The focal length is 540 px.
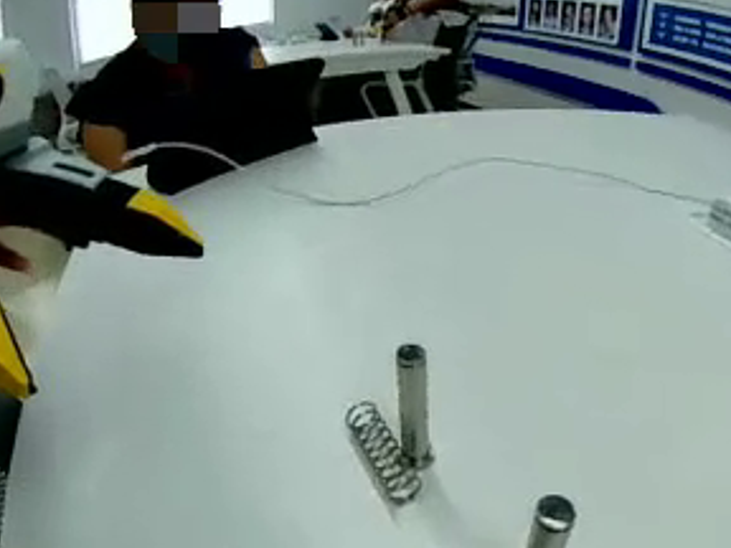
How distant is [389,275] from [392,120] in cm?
51.1

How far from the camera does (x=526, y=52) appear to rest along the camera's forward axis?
3497 mm

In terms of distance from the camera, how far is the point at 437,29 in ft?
7.988

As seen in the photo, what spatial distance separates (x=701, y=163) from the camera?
0.661 metres

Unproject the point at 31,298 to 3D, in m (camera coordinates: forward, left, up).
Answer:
(2.210, 1.602, 0.002)

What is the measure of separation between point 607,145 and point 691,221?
0.270 meters

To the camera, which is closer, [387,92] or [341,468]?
[341,468]

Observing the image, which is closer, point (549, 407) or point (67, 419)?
point (549, 407)

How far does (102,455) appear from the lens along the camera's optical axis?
0.242 metres

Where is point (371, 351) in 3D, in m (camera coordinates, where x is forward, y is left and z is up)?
(0.295, -0.003, -0.043)

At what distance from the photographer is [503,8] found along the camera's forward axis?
3.612 meters

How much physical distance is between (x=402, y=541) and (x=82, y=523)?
0.150m

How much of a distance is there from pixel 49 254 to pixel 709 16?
3.480 m

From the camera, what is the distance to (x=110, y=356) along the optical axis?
31.9cm

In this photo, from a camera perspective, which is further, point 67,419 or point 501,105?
point 501,105

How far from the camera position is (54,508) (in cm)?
21.3

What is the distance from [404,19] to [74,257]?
247.2 centimetres

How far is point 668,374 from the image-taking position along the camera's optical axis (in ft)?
0.846

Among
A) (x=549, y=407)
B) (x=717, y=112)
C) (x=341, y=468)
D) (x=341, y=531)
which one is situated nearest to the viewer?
(x=341, y=531)

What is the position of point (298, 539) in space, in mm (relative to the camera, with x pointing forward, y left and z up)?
(191, 30, -101)

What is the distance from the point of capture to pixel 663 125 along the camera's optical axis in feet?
2.870

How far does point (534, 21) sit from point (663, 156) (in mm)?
3172

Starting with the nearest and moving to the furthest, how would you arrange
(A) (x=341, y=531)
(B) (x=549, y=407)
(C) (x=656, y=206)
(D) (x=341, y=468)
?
(A) (x=341, y=531) → (D) (x=341, y=468) → (B) (x=549, y=407) → (C) (x=656, y=206)
